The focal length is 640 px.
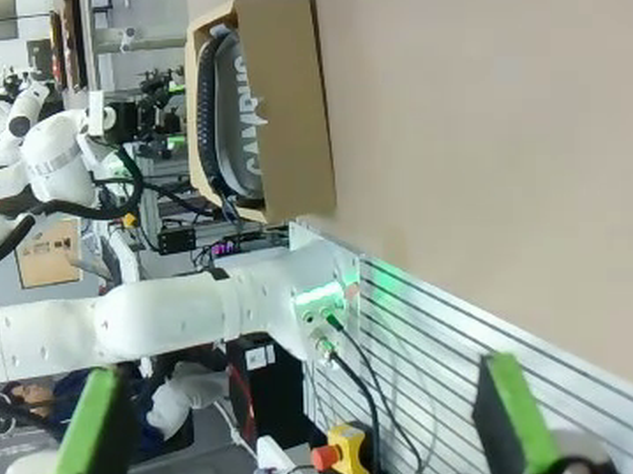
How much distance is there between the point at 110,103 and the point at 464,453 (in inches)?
31.63

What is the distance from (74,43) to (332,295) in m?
1.782

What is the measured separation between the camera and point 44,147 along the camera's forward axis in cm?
104.4

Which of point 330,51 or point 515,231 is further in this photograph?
point 330,51

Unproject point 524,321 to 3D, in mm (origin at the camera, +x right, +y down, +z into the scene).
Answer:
(161, 66, 471)

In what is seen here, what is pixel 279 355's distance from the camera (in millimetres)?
2466

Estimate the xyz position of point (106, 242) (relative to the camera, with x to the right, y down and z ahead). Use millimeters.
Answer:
(-902, 27, 2632)

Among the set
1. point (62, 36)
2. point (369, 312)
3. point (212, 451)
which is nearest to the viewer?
point (369, 312)

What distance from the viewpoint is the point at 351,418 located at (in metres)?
1.064

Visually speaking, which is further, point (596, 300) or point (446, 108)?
point (446, 108)

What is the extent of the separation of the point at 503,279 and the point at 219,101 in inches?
16.20

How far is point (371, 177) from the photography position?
628 millimetres

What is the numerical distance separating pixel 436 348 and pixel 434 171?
1.151 ft

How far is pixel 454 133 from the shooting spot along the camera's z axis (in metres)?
0.506

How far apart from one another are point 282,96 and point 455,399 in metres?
0.444

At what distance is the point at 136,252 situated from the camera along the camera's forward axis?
8.014 feet

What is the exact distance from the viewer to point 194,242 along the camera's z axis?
101.95 inches

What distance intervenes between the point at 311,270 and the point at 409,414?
27.2 centimetres

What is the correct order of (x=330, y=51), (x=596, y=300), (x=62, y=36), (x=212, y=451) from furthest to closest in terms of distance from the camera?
(x=212, y=451) → (x=62, y=36) → (x=330, y=51) → (x=596, y=300)

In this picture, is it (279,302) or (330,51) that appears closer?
(330,51)

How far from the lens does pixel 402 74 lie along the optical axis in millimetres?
551

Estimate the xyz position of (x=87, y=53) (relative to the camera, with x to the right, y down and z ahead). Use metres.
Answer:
(-0.793, -0.637, 2.043)

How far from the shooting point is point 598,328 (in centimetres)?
40.7
